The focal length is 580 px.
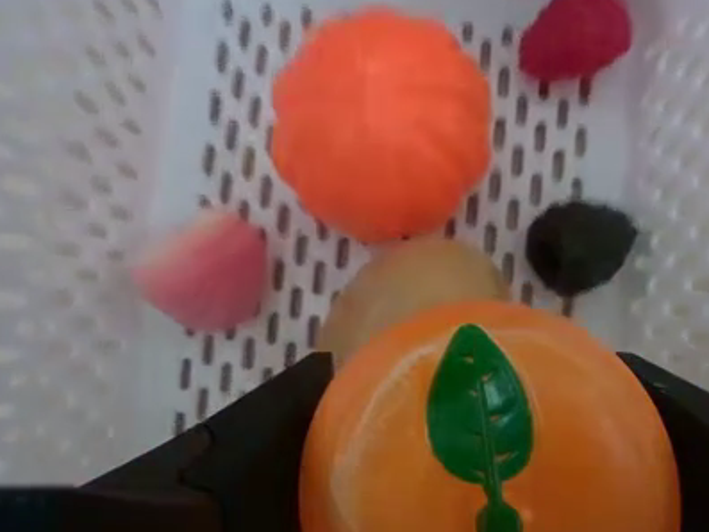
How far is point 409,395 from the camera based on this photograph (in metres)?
0.071

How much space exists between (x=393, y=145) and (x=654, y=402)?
0.231 ft

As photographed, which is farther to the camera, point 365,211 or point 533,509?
point 365,211

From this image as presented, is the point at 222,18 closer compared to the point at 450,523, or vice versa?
the point at 450,523

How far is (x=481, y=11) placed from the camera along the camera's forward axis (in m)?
0.158

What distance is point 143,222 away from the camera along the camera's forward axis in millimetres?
158

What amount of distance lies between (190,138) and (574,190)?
106 mm

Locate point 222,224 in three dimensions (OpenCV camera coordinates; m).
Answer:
(-0.031, -0.010, 0.141)

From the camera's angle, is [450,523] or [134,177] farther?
[134,177]

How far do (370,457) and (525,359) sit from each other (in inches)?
0.89

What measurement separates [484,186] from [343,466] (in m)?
0.101

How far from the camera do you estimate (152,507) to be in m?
0.048

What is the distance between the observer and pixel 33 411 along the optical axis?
0.118 meters

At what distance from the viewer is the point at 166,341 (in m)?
0.158

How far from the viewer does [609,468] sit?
0.064 meters

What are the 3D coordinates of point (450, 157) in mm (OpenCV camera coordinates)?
(21, -23, 122)

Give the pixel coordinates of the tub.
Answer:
[41,220]

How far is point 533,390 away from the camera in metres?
0.068
